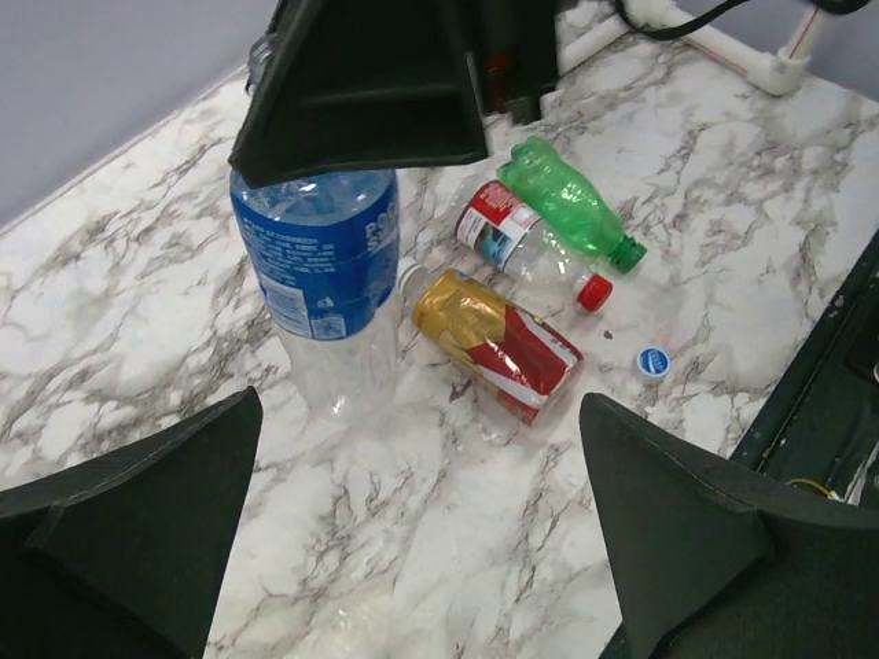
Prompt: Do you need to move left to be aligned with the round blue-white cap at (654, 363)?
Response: No.

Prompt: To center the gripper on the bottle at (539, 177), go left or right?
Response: Right.

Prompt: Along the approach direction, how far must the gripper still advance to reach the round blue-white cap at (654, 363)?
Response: Approximately 20.0cm.

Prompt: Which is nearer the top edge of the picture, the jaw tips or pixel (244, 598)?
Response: The jaw tips.

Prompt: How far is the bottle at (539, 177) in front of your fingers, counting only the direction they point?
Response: Approximately 36.4cm.

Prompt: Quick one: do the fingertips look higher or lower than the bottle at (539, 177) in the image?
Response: Lower.

